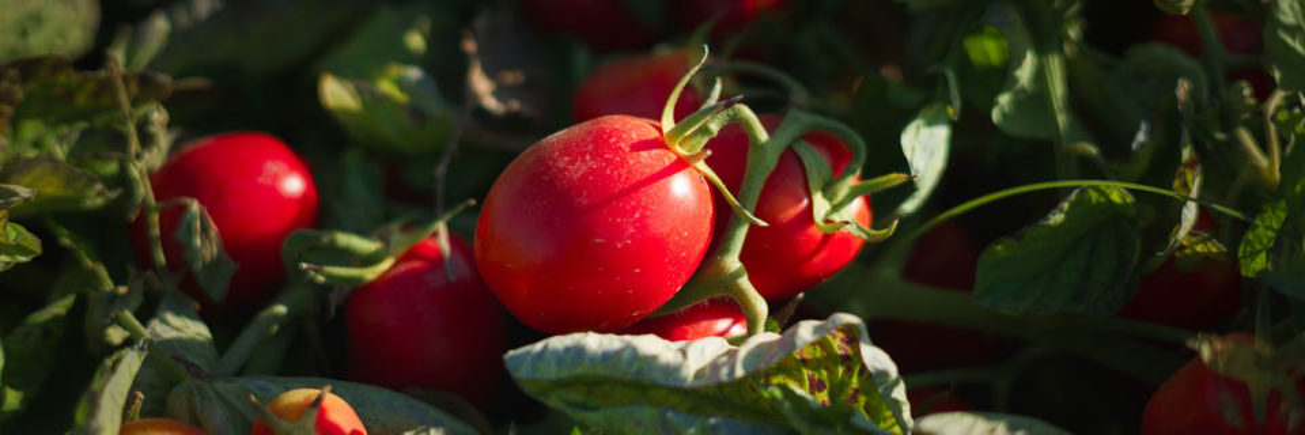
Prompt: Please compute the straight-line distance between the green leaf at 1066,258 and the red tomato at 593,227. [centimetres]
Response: 14.8

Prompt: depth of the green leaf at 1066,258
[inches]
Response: 15.4

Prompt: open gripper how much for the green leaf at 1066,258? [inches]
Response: 1.2

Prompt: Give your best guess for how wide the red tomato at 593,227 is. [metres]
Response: 0.052

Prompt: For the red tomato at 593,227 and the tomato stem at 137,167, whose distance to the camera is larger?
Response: tomato stem

